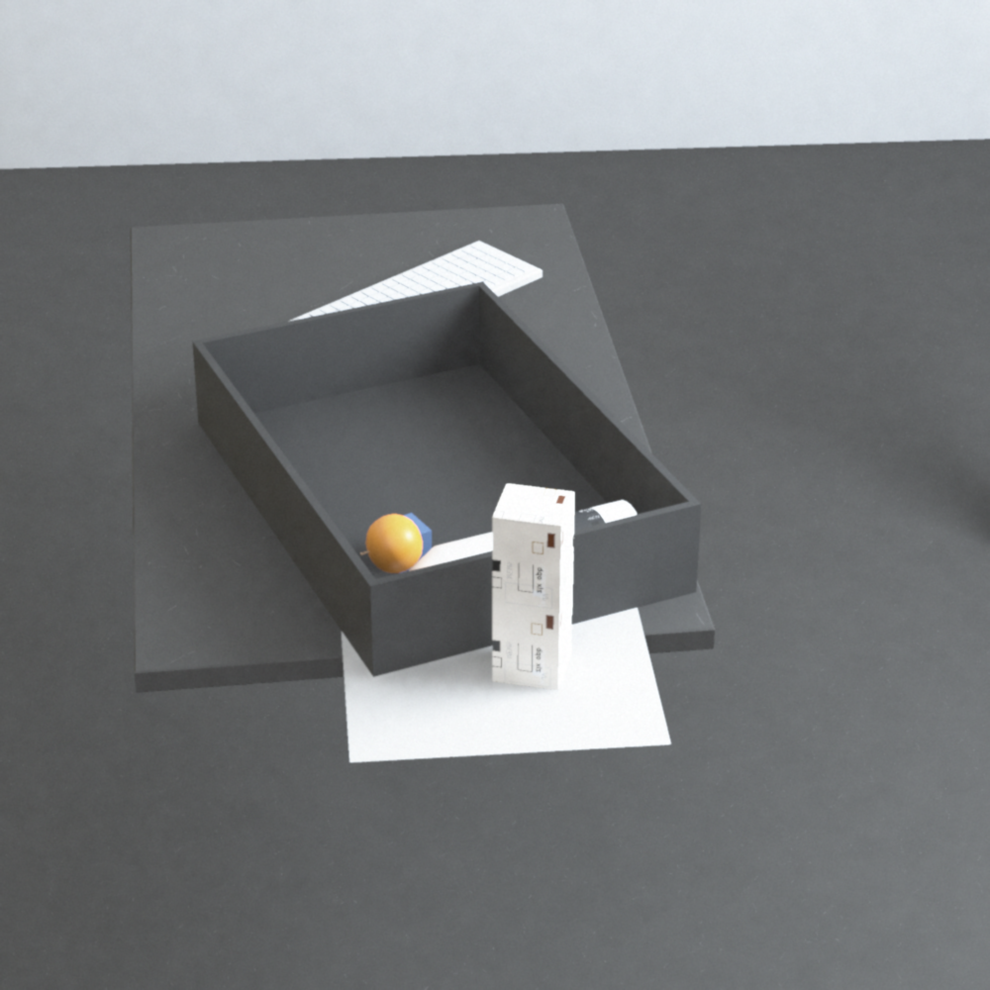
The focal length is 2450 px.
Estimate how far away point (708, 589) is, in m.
4.03
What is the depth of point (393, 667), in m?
2.69
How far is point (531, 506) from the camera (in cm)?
257.6
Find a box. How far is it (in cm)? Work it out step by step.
Location: (532, 586)
Opposite edges: (529, 686), (533, 487)
Span in pixels = sqrt((533 - 529)**2 + (686 - 487)**2) = 199 px
Physical span ~ 22.4 cm
Depth = focal length * physical span / span in pixels = 2450 * 22.4 / 199 = 275.8 cm
